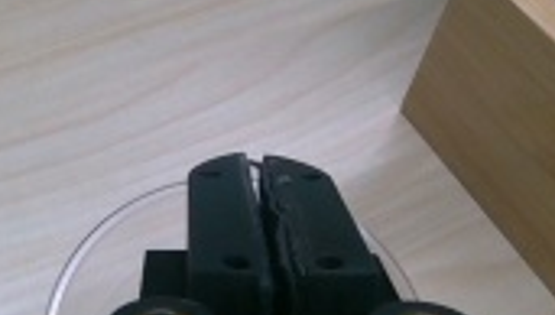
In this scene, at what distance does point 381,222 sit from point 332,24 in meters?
0.099

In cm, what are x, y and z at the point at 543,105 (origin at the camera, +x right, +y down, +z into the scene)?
(7.9, -1.5, 22.3)

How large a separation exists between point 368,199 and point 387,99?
50mm

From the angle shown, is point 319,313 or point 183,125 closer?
point 319,313

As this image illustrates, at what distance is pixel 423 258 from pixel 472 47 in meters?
0.073

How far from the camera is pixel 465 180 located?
0.267 metres

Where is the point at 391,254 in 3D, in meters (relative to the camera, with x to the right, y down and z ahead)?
(0.038, 0.034, 0.248)

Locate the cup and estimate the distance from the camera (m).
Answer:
(92, 280), 0.227 m

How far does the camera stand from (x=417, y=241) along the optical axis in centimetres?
25.3

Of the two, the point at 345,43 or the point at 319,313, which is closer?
the point at 319,313

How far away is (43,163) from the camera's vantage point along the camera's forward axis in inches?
9.90

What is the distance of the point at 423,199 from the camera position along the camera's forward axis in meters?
0.264

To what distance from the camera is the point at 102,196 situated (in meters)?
0.247

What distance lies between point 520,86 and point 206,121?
112 mm

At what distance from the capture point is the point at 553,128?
0.223 m

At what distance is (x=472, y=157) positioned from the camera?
259mm

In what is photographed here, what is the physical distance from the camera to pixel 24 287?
0.223 m

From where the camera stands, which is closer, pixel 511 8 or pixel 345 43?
pixel 511 8
